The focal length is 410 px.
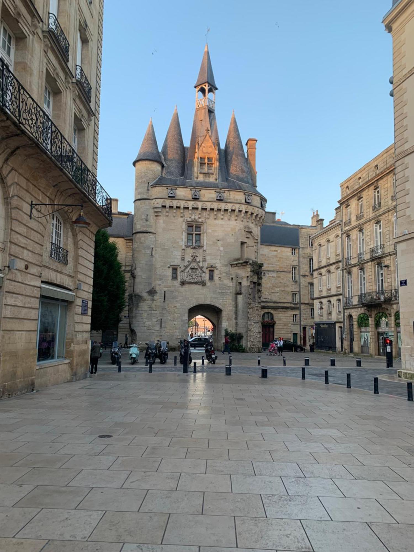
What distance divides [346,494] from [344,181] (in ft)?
116

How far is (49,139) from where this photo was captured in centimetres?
1056

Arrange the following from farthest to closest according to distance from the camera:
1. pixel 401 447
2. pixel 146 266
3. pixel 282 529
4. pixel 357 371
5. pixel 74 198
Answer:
pixel 146 266 > pixel 357 371 > pixel 74 198 > pixel 401 447 > pixel 282 529

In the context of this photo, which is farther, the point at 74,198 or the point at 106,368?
the point at 106,368

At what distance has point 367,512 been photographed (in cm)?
390

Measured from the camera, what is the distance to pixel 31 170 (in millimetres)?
9930

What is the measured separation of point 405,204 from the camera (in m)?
15.4

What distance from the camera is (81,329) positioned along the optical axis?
14.5 m

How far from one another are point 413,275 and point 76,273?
1181cm

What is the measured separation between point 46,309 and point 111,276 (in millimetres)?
18178

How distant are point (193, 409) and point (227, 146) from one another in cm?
3726

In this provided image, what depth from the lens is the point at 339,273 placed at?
37.3 metres

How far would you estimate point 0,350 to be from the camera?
8898mm

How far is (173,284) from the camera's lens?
36719 millimetres

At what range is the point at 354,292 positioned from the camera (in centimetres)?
3369

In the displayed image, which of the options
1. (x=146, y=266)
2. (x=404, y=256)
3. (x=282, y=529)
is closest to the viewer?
(x=282, y=529)

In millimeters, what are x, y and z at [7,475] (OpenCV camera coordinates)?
(-2231, 2234, 4645)

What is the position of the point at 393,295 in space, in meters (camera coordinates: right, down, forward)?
(12.60, 1.30, 28.06)

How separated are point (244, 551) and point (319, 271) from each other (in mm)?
40098

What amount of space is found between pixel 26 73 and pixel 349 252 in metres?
30.2

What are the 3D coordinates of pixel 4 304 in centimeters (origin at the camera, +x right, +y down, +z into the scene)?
(-441, 62, 903)

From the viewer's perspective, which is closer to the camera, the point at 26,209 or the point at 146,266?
the point at 26,209

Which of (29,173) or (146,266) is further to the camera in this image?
(146,266)
